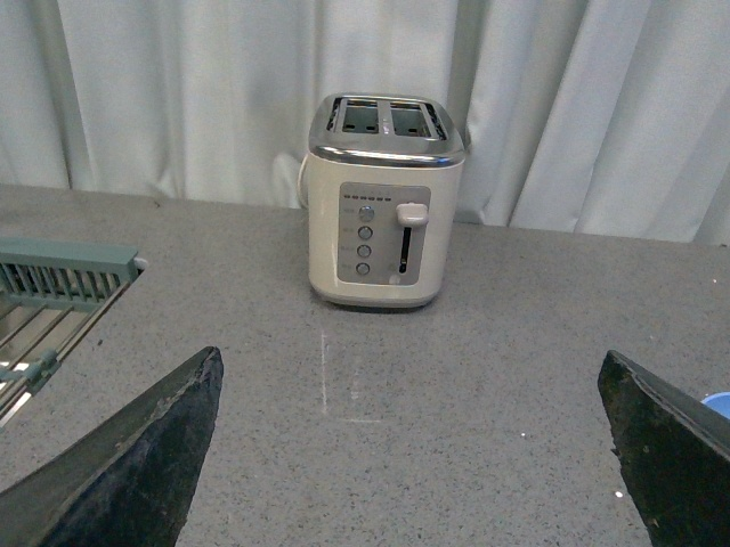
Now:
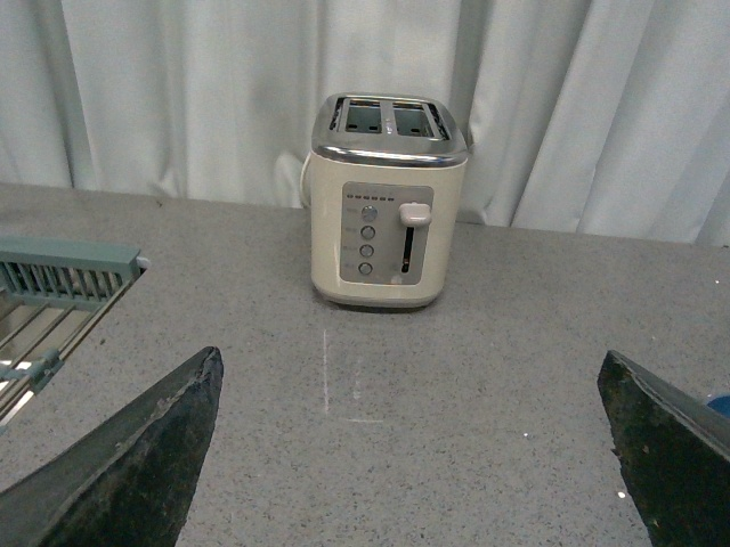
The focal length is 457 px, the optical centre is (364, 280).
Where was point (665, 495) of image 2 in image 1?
on the gripper
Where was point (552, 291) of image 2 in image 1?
[550, 290]
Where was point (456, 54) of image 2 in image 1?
[454, 53]
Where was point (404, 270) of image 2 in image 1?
[401, 270]
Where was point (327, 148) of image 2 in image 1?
[324, 149]
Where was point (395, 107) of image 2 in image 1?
[392, 107]
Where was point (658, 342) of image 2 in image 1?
[656, 341]
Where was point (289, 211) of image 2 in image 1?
[287, 211]
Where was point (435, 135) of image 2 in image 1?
[432, 135]
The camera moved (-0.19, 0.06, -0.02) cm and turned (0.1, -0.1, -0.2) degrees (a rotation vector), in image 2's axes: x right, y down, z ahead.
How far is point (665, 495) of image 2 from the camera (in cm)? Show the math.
Same point in image 1: it moves with the camera, so can't triangulate
Estimated depth ≈ 7.9 cm
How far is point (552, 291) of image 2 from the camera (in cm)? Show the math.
Same point in image 1: (550, 290)
Lens distortion: small
Without the rotation = (550, 290) rotated by (-0.1, 0.1, 0.2) degrees = (551, 291)
Parallax in x = 551 - 552 = -1 px, too small to triangulate
Estimated depth ≈ 56.9 cm
